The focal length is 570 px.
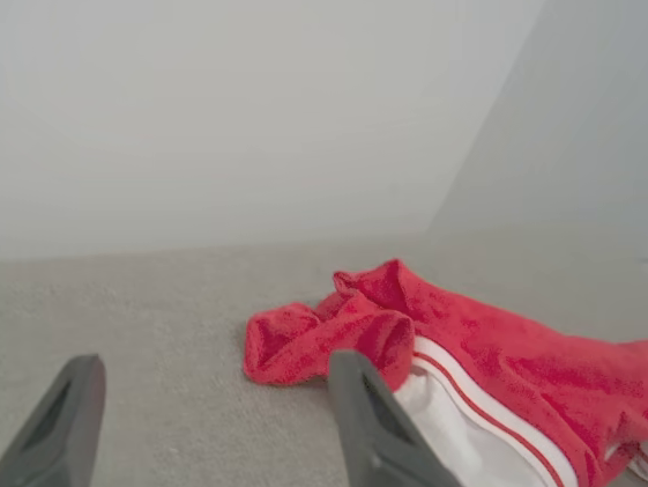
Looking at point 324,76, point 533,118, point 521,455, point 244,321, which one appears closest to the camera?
point 521,455

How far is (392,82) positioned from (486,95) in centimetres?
16.9

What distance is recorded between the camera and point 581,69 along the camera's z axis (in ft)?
2.802

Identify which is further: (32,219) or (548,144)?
(548,144)

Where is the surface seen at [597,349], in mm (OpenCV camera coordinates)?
(156, 62, 353)

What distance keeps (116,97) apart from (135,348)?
259mm

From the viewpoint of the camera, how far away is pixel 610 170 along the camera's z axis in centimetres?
106.1

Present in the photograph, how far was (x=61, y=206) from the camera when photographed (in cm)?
51.7

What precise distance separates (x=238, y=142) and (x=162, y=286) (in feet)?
0.794

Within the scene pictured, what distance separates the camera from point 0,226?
49.2cm

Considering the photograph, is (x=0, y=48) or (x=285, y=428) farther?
(x=0, y=48)

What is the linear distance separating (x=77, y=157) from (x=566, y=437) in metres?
0.437

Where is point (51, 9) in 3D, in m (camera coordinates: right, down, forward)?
(-0.210, -0.183, 0.420)

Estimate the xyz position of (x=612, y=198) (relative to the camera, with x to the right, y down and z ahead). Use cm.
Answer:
(51.7, -8.0, 112.8)

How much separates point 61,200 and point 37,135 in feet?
0.233

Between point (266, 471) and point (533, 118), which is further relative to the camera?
point (533, 118)

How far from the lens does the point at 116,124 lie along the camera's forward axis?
50.6 cm

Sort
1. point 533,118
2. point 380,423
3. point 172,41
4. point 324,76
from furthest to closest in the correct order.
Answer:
1. point 533,118
2. point 324,76
3. point 172,41
4. point 380,423

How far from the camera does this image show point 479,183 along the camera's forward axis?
90.8 centimetres

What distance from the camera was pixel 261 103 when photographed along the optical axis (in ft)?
1.931

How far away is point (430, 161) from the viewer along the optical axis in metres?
0.801

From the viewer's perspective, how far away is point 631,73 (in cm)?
92.6

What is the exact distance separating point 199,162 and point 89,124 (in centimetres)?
12.6
